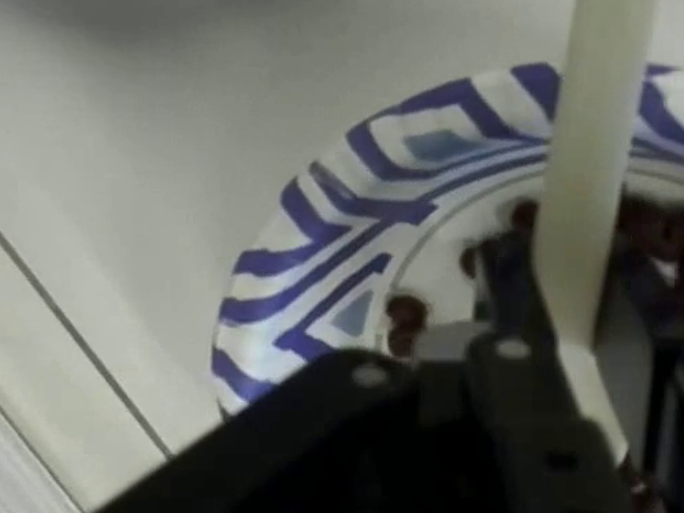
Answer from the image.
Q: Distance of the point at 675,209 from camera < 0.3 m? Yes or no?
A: Yes
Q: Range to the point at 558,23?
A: 0.195 m
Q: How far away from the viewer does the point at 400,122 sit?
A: 0.175 m
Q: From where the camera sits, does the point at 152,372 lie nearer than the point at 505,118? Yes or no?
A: No
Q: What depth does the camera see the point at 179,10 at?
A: 0.215 m
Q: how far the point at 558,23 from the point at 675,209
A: 0.043 m
